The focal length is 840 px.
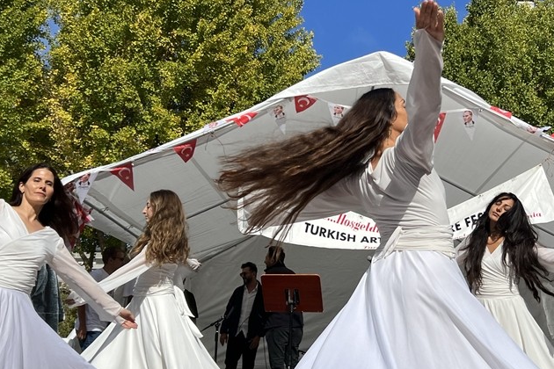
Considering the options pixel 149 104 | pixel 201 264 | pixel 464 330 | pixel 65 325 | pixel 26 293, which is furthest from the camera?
pixel 65 325

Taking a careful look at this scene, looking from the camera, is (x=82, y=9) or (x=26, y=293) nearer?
(x=26, y=293)

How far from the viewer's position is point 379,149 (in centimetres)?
350

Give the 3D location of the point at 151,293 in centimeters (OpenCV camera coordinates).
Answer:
(-108, 95, 734)

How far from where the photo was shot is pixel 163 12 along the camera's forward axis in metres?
21.2

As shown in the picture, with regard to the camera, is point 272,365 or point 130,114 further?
point 130,114

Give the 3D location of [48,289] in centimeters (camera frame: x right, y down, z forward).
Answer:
(-194, 90, 733)

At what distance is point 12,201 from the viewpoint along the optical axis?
596cm

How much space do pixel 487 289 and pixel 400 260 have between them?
3952mm

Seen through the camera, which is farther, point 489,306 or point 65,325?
point 65,325

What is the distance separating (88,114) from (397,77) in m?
13.5

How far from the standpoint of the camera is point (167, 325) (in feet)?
23.5

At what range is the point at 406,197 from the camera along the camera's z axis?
338cm

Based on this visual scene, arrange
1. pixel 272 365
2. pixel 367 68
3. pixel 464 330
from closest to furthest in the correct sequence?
1. pixel 464 330
2. pixel 367 68
3. pixel 272 365

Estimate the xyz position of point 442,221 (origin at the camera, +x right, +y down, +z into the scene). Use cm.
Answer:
(69, 16, 345)

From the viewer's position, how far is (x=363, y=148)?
11.3 feet

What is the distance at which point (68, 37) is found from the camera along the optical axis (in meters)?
21.5

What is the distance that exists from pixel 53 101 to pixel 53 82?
118 cm

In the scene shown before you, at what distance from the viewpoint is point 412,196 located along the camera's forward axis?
11.1 feet

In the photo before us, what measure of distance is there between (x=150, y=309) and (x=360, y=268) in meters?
8.14

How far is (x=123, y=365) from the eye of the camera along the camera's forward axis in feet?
23.4

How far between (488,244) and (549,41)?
20.3 m

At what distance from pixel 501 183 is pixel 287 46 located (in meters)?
13.4
